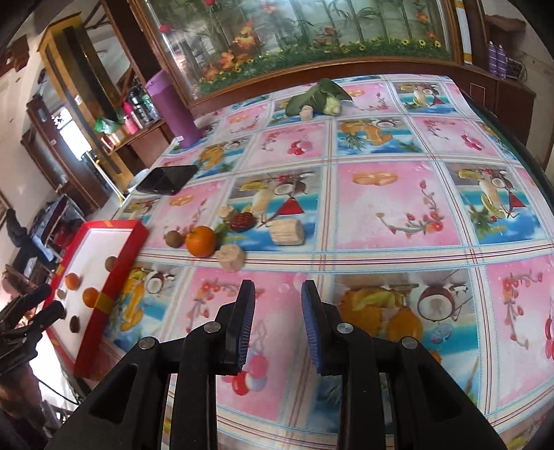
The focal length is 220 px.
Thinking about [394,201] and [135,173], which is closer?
[394,201]

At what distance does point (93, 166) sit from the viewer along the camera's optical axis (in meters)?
2.781

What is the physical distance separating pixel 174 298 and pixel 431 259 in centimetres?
25.6

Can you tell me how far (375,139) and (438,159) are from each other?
3.96 inches

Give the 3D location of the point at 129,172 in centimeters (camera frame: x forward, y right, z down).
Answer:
(182.2, -150.9, -55.2)

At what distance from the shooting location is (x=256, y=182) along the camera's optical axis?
0.295 meters

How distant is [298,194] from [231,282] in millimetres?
125

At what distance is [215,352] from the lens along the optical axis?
0.067m

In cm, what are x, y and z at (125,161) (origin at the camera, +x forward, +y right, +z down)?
(174.0, -152.6, -65.3)

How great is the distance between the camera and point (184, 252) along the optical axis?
0.251 meters

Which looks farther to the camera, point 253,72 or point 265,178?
point 253,72

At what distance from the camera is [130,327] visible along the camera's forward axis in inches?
7.79

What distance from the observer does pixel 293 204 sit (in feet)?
0.807

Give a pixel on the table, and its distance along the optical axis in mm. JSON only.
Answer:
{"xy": [401, 206], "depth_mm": 197}

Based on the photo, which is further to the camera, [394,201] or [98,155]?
[98,155]

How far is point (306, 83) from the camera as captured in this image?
1.038 meters

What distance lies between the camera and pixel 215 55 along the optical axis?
1035 millimetres

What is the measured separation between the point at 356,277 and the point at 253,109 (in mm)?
503

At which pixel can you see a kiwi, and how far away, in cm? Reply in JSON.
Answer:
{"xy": [173, 239], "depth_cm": 25.5}

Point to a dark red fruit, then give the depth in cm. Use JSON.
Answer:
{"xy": [242, 221], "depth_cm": 23.4}
